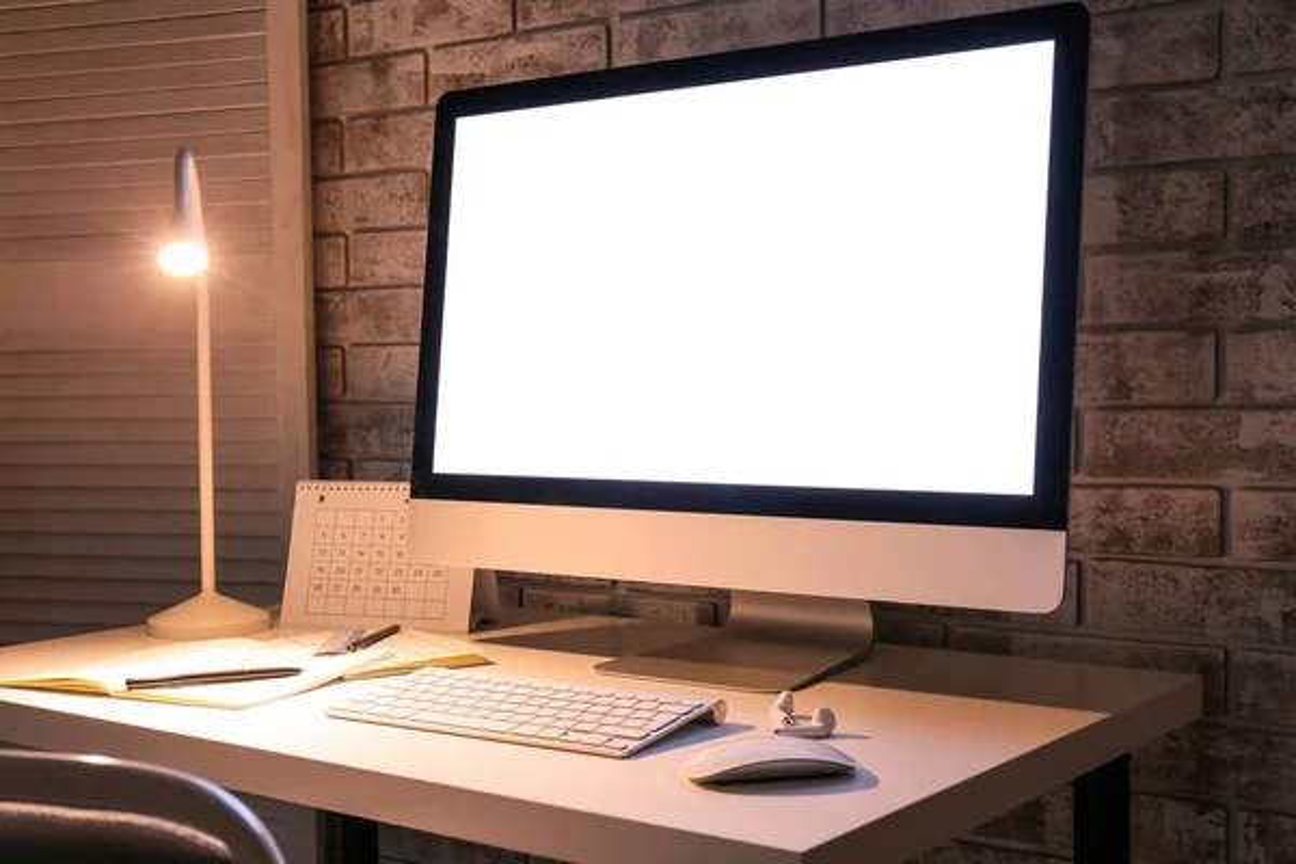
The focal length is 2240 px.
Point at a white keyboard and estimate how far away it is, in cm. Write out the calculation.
Location: (528, 711)
Edge pixels: (333, 707), (722, 720)
Size in pixels = √((722 - 333)² + (720 - 707)²) = 389 px
Real size ≈ 24.2 cm
Depth = focal length · real size / size in pixels = 2240 · 24.2 / 389 = 139.4 cm
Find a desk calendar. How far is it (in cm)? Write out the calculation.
Location: (366, 564)
Edge pixels: (292, 521), (467, 621)
Size in pixels = √((467 - 292)² + (621 - 521)²) = 202 px
Real size ≈ 16.0 cm
Depth = focal length · real size / size in pixels = 2240 · 16.0 / 202 = 177.4 cm
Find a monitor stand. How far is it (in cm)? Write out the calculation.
Location: (763, 644)
Edge pixels: (599, 670), (871, 625)
Size in pixels = √((871 - 599)² + (670 - 625)²) = 276 px
Real size ≈ 19.6 cm
Depth = focal length · real size / size in pixels = 2240 · 19.6 / 276 = 159.1 cm
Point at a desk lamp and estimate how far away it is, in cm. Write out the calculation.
Location: (195, 268)
Edge pixels: (186, 147), (212, 636)
Size in pixels = √((212 - 186)² + (636 - 147)²) = 490 px
Real size ≈ 38.8 cm
Depth = focal length · real size / size in pixels = 2240 · 38.8 / 490 = 177.4 cm
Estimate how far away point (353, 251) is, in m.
2.050
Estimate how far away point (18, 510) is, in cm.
214.0
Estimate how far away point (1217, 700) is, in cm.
159.4
